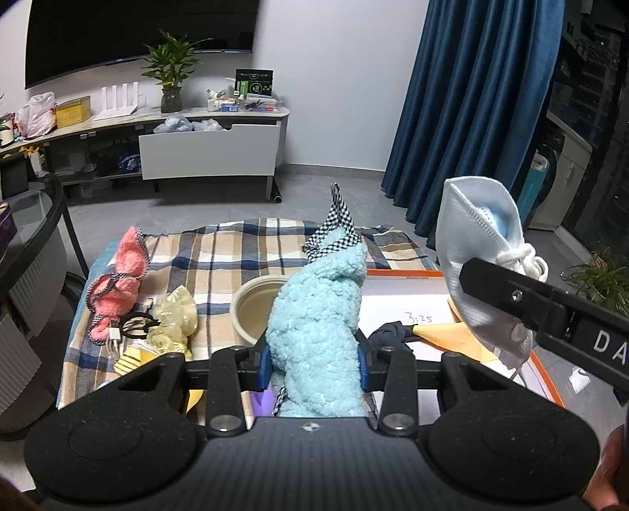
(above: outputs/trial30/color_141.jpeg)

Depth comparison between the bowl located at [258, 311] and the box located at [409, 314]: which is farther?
The box.
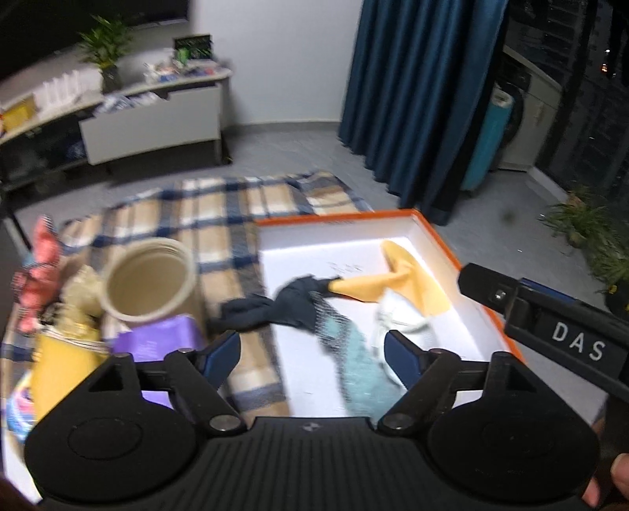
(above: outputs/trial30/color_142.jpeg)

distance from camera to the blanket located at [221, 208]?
17.1 in.
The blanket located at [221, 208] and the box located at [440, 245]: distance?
12.8 in.
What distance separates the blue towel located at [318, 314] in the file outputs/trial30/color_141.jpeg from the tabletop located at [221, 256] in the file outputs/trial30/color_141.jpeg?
14.6 in.
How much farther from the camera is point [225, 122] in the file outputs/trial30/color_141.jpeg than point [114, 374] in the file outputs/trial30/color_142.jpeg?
40.0 in.
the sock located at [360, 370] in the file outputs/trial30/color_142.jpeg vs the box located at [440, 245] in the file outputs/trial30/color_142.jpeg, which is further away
The box.
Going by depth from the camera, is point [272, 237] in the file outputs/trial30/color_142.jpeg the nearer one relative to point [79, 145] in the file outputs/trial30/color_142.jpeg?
Yes.
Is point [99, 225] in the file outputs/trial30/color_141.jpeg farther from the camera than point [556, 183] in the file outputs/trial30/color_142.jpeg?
No.
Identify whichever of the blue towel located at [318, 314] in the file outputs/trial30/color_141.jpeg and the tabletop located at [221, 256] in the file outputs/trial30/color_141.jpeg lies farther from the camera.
The tabletop.
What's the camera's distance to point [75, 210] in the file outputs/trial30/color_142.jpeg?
38.5 in.
